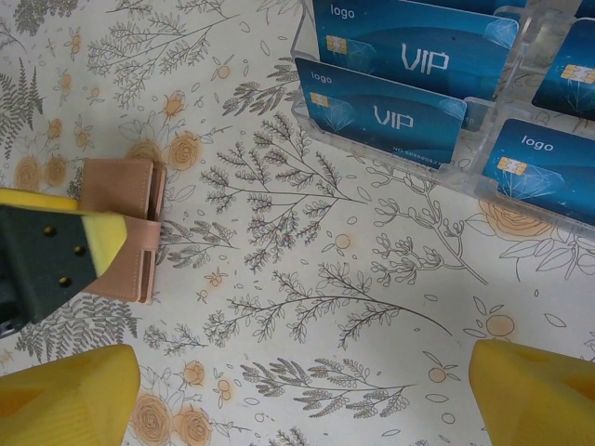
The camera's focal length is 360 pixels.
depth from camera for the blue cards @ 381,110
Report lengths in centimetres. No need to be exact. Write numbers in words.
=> Eighteen centimetres
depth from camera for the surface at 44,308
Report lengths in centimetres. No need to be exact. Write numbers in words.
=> Eighteen centimetres
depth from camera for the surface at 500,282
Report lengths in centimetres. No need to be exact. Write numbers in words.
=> Nineteen centimetres
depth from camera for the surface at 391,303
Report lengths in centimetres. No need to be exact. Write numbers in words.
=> Twenty-one centimetres
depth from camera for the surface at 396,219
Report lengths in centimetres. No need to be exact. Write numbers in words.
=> Twenty-one centimetres
